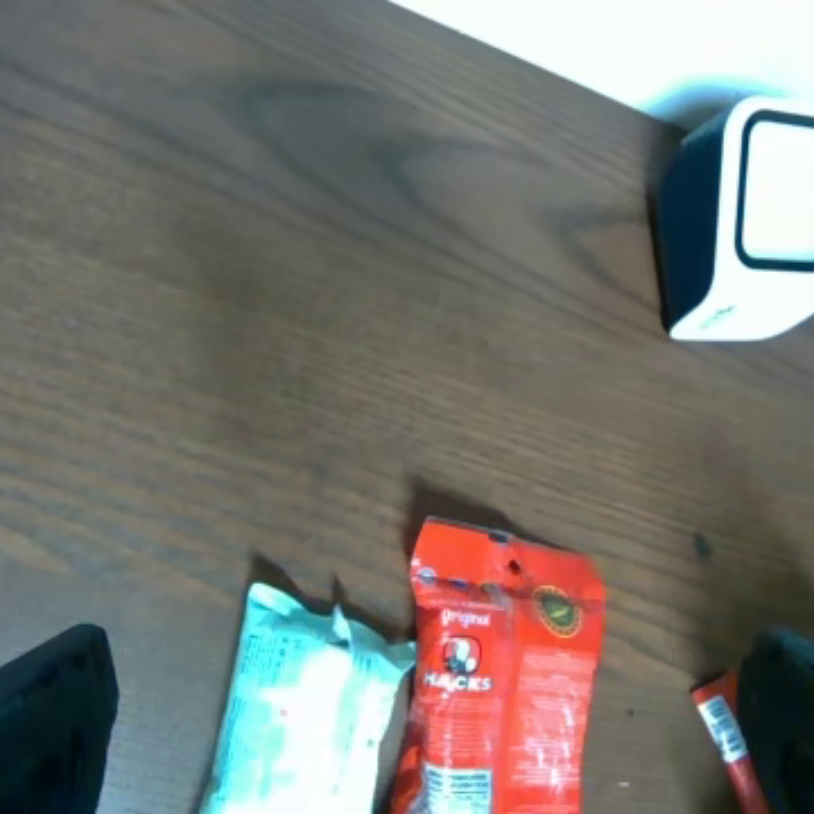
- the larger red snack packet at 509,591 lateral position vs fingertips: 43 mm right.
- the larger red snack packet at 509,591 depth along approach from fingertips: 209 mm.
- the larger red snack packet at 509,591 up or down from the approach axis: Down.
